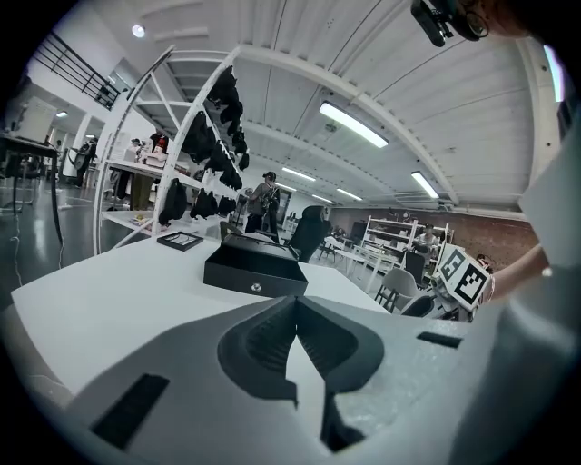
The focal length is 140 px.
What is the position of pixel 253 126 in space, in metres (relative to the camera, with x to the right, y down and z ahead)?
(-0.912, -2.450, 2.736)

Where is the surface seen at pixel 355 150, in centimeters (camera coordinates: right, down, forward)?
(145.5, -183.8, 273.9)

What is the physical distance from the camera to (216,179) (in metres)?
1.430

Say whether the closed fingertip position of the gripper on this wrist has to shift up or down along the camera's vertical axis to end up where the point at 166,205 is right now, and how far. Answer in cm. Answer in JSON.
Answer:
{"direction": "up", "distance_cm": 17.7}

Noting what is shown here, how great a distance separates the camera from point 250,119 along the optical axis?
260.1cm

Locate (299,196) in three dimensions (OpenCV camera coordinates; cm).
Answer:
(24.1, -116.8, 471.6)

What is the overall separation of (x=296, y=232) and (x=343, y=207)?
162.59 inches

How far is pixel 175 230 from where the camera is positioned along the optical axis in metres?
0.765

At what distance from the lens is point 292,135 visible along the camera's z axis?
2.962 m

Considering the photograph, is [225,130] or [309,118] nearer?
[225,130]

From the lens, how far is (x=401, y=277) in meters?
1.086

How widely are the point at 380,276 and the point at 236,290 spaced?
4.353 m

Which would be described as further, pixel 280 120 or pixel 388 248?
pixel 388 248

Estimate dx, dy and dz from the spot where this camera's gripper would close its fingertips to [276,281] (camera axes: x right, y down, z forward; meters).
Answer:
(-0.043, 0.060, 0.182)

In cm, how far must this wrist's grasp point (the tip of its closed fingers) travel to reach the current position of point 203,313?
19.6

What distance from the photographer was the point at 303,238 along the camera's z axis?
1.295m

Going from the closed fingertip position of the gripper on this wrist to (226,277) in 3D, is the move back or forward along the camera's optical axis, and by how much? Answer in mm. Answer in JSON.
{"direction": "forward", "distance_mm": 159}

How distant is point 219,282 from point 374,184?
4.648 m

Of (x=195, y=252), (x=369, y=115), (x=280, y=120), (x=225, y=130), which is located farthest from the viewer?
(x=280, y=120)

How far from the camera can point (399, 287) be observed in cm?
104.9

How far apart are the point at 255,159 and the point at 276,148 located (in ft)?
3.493

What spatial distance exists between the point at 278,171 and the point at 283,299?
4.993m

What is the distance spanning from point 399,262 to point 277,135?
4847mm

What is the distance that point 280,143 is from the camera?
3.405m

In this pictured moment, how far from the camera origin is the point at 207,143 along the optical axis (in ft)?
2.280

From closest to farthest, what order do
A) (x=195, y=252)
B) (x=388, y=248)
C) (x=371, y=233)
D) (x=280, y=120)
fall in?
(x=195, y=252) < (x=280, y=120) < (x=388, y=248) < (x=371, y=233)

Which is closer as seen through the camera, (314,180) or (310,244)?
(310,244)
